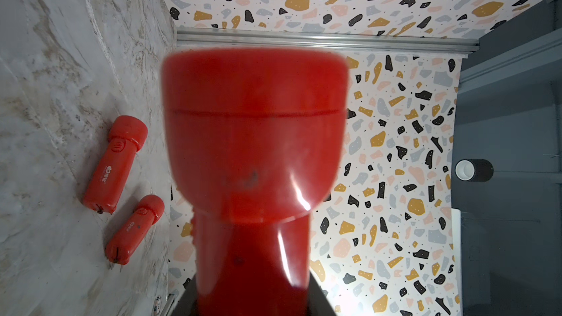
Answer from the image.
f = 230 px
the red flashlight located at [129, 132] longest dimension - 12.2 centimeters
the red flashlight located at [129, 132] range from camera - 30.5 centimeters
